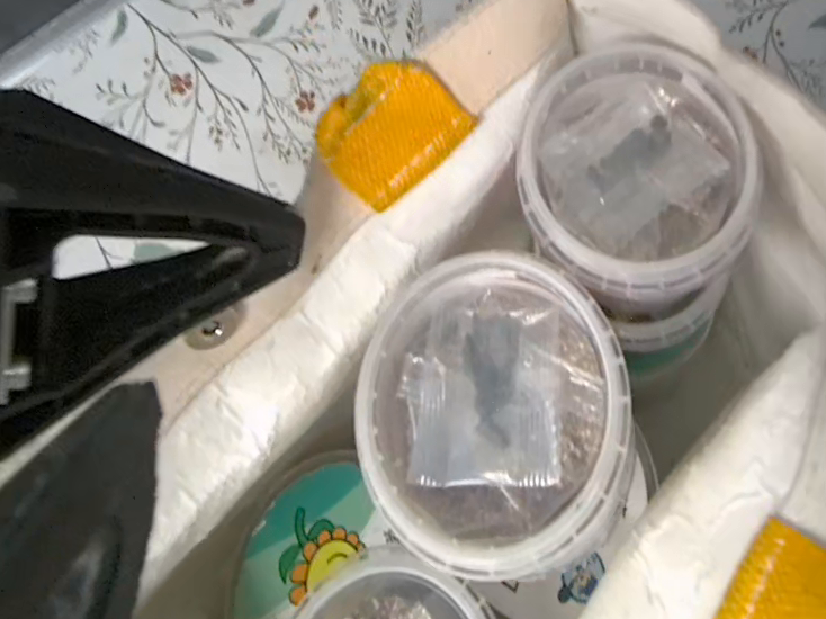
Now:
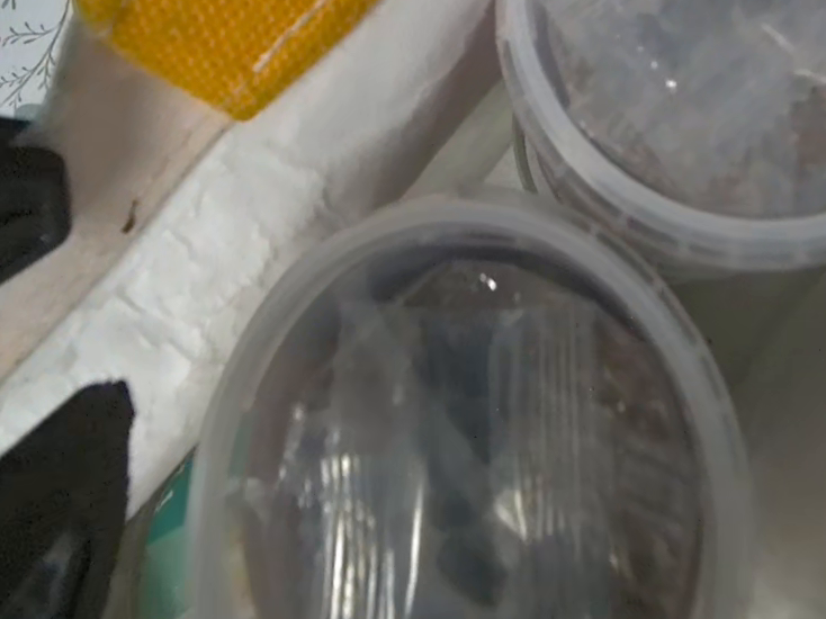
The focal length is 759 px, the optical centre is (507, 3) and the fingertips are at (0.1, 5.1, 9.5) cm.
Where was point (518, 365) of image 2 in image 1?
[519, 337]
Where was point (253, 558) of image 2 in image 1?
[384, 430]
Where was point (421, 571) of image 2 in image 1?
[470, 432]
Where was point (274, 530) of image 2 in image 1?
[395, 415]
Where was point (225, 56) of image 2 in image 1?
[378, 176]
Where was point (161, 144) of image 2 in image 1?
[336, 224]
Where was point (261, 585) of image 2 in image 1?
[388, 442]
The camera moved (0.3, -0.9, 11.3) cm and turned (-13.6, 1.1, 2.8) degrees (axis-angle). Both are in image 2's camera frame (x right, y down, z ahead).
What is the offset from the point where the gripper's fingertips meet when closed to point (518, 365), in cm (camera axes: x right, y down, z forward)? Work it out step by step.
In image 1: (519, 337)
Lens distortion: small
With the camera's turn undone = (519, 337) rotated by (13.6, -1.1, -2.8) degrees = (515, 138)
Parallax in y = 138 - 365 = -227 px
Pixels from centre = 138 - 3 = 135 px
Depth = (focal length * move down - pixels from centre * move ahead) / parallax = (759 * (-0.9) - 135 * 11.3) / (-227) = (-683.1 - 1525.5) / (-227) = -2208.6 / (-227) = 9.7 cm
Right of the camera ~ 0.2 cm
Down from the camera ~ 4.3 cm
Offset = (right, down, depth) - fingertips = (0.2, 4.3, 9.7) - (0.1, 5.1, 9.5) = (0.1, -0.8, 0.2) cm
If I closed now, would that point be between the fingertips? maybe
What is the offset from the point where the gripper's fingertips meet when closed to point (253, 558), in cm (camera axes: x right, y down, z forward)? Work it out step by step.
In image 1: (384, 430)
Lens distortion: small
With the camera's turn undone = (384, 430) rotated by (13.6, -1.1, -2.8) degrees = (396, 223)
Parallax in y = 223 - 558 = -335 px
Pixels from centre = 223 - 3 = 220 px
Depth = (focal length * move down - pixels from centre * move ahead) / parallax = (759 * (-0.9) - 220 * 11.3) / (-335) = (-683.1 - 2486) / (-335) = -3169.1 / (-335) = 9.5 cm
Right of the camera ~ -3.2 cm
Down from the camera ~ 6.5 cm
Offset = (right, down, depth) - fingertips = (-3.2, 6.5, 9.5) - (0.1, 5.1, 9.5) = (-3.3, 1.4, 0.0) cm
If I closed now, would that point be between the fingertips? maybe
